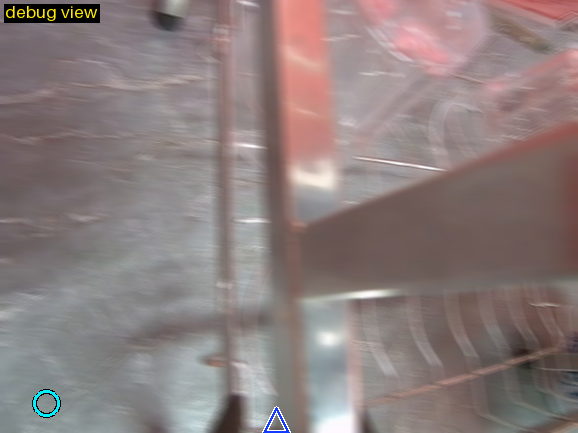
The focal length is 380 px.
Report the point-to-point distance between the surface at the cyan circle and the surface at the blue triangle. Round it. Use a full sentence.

The segment joining the surface at the cyan circle and the surface at the blue triangle has a length of 14 cm.

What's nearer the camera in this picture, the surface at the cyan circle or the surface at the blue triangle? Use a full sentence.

Of the two, the surface at the cyan circle and the surface at the blue triangle, the one nearest the camera is the surface at the blue triangle.

